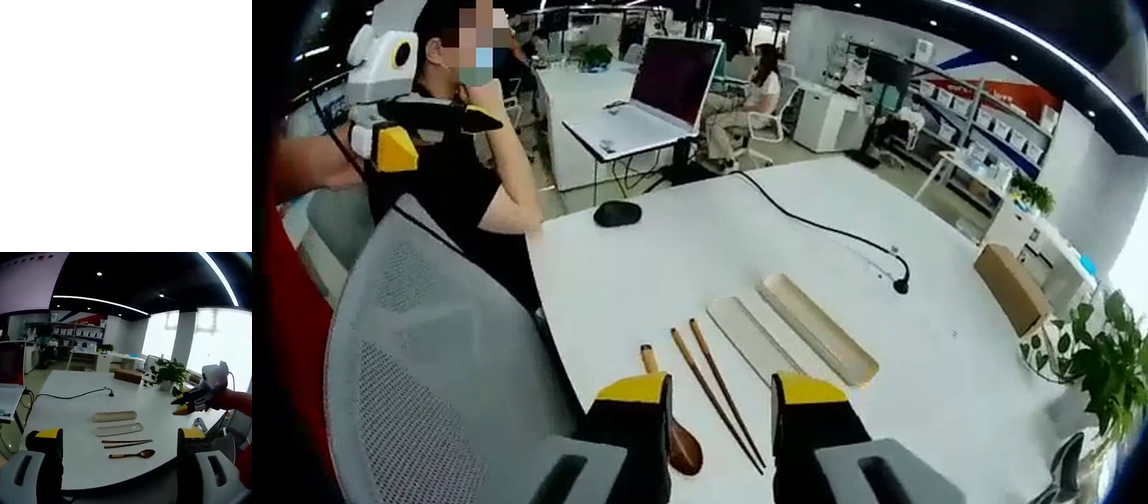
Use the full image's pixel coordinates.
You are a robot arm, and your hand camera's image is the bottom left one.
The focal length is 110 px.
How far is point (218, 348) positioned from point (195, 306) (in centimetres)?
152.2

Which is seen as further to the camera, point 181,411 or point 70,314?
point 70,314

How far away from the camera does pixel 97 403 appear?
67.2 cm

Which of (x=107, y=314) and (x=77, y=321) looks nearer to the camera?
(x=77, y=321)

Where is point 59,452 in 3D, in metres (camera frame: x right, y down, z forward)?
(-0.054, 0.061, 0.063)

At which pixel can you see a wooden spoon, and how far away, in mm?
(147, 453), 364 mm

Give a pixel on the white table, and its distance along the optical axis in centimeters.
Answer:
(76,462), 27.1 centimeters

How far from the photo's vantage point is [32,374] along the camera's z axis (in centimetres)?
261.0

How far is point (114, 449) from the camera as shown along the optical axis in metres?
0.369

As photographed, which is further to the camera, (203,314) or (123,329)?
(123,329)

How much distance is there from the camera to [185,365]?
2822 millimetres

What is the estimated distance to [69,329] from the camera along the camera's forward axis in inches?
189.46

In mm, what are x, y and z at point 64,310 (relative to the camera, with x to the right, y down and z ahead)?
(-3304, -3702, 4514)

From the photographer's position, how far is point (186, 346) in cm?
278.1

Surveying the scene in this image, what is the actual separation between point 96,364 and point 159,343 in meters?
2.461

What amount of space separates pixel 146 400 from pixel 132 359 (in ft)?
9.956

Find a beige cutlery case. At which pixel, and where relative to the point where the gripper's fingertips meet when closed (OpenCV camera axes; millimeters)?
(114, 415), offset (-57, 153, 448)

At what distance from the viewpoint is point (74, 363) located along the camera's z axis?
4.478 metres

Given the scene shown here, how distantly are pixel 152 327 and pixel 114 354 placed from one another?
219.1cm

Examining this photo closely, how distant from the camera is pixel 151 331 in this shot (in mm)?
4389

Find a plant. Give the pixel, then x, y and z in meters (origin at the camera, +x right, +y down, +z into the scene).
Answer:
[168, 374], at (0.444, -0.042, 1.109)
